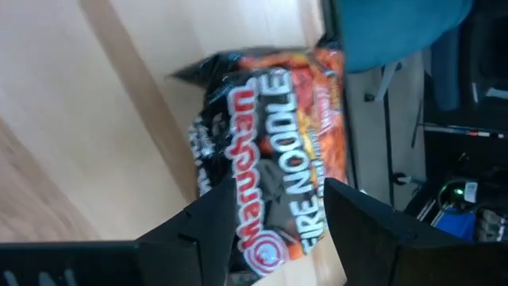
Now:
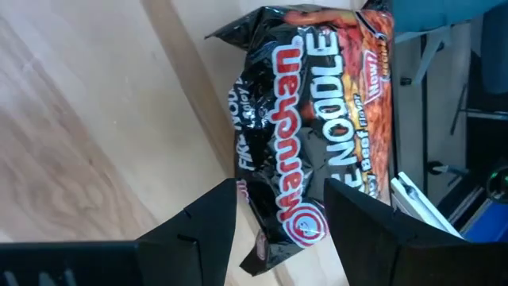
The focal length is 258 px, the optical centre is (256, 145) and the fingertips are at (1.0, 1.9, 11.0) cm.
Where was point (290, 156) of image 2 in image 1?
[249, 187]
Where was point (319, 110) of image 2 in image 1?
[275, 144]
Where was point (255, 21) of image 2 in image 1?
[213, 63]
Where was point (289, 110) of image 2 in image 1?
[246, 145]
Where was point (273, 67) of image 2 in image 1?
[229, 108]
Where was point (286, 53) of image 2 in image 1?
[242, 94]
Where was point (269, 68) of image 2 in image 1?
[225, 109]
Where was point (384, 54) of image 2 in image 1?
[334, 89]
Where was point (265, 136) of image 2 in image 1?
[224, 169]
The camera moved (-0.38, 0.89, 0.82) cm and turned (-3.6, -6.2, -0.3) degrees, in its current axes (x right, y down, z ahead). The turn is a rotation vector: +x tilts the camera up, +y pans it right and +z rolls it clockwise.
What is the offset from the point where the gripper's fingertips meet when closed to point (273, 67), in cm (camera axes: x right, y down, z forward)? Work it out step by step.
Same point in image 1: (229, 108)
Lens distortion: small
Corrected for the turn = (229, 108) rotated by (3.6, 6.2, 0.3) degrees = (257, 91)
Parallax in y = 91 − 67 = 24 px
Pixels from centre = 91 − 145 = -54 px
Depth = (focal length × move down − pixels from centre × move ahead) / parallax = (258 × 0.89 − (-54) × 0.82) / 24 = (229.62 − (-44.28)) / 24 = 273.9 / 24 = 11.4 cm
Right of the camera = (x − centre x) × depth / focal length = (273 − 256) × 11.4 / 258 = 0.8 cm
Down from the camera = (y − centre y) × depth / focal length = (67 − 145) × 11.4 / 258 = -3.4 cm
Offset = (right, down, depth) − fingertips = (0.8, -3.4, 11.4) − (1.0, 1.9, 11.0) = (-0.2, -5.3, 0.4) cm
Between the fingers? no
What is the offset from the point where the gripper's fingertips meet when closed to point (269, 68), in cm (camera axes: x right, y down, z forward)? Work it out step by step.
Same point in image 1: (225, 109)
Lens distortion: small
Corrected for the turn = (225, 109) rotated by (3.6, 6.2, 0.3) degrees = (253, 93)
Parallax in y = 93 − 68 = 25 px
Pixels from centre = 93 − 145 = -52 px
Depth = (focal length × move down − pixels from centre × move ahead) / parallax = (258 × 0.89 − (-52) × 0.82) / 25 = (229.62 − (-42.64)) / 25 = 272.26 / 25 = 10.9 cm
Right of the camera = (x − centre x) × depth / focal length = (269 − 256) × 10.9 / 258 = 0.5 cm
Down from the camera = (y − centre y) × depth / focal length = (68 − 145) × 10.9 / 258 = -3.3 cm
Offset = (right, down, depth) − fingertips = (0.5, -3.3, 10.9) − (1.0, 1.9, 11.0) = (-0.5, -5.2, -0.1) cm
Between the fingers? no
